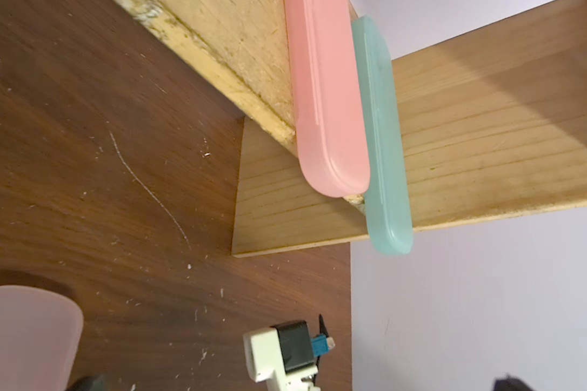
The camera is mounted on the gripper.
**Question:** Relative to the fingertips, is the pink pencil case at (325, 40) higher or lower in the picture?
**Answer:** The pink pencil case at (325, 40) is higher in the picture.

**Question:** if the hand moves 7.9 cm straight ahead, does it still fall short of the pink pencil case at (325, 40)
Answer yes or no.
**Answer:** Yes.

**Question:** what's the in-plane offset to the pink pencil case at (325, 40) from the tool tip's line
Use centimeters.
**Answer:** 0.9 cm right and 5.7 cm up, then it's aligned.

